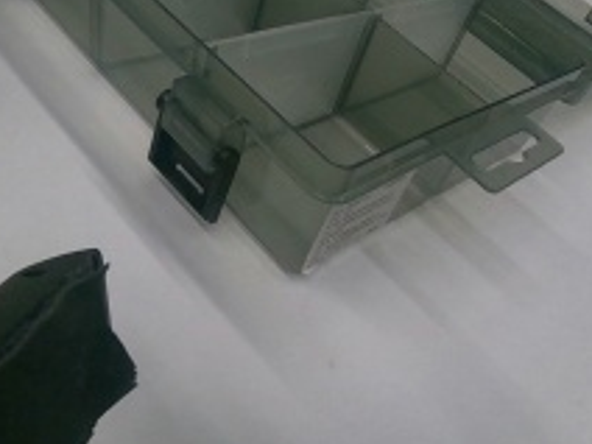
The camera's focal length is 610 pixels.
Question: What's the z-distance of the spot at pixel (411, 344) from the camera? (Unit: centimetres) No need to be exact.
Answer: Roughly 16 centimetres from the viewpoint.

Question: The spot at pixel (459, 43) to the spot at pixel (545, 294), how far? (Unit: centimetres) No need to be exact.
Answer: approx 11 centimetres

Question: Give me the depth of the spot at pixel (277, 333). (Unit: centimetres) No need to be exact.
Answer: Depth: 15 centimetres.

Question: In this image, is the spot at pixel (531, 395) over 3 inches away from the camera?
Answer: Yes

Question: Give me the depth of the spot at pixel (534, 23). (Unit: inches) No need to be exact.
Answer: Depth: 8 inches.

